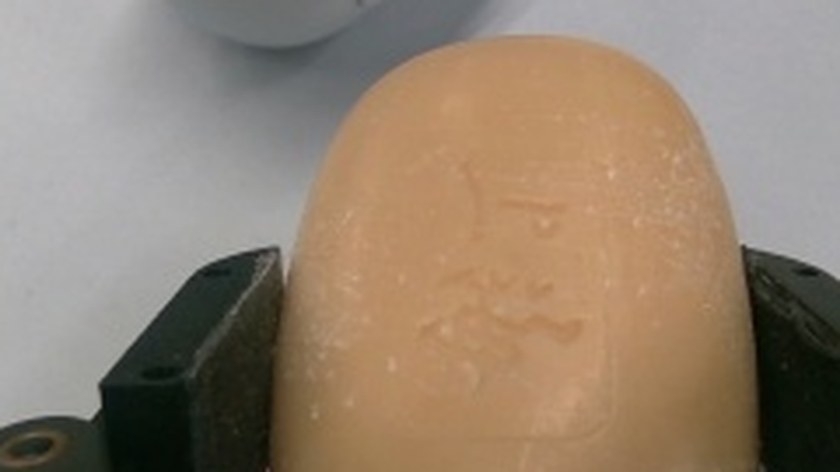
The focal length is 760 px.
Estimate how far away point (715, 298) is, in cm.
8.6
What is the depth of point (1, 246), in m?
0.210
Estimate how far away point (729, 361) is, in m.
0.085
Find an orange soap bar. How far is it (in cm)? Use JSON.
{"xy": [512, 466], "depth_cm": 7.5}
